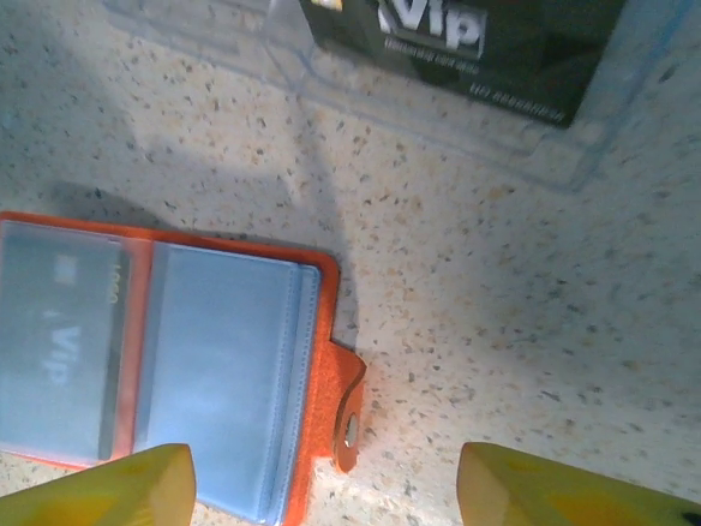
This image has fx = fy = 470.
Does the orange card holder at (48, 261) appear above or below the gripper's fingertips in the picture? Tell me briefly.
The orange card holder at (48, 261) appears above the gripper's fingertips in the picture.

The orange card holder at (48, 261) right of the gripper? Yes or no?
no

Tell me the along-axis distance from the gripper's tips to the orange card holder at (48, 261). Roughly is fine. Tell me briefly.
It's 101 mm.

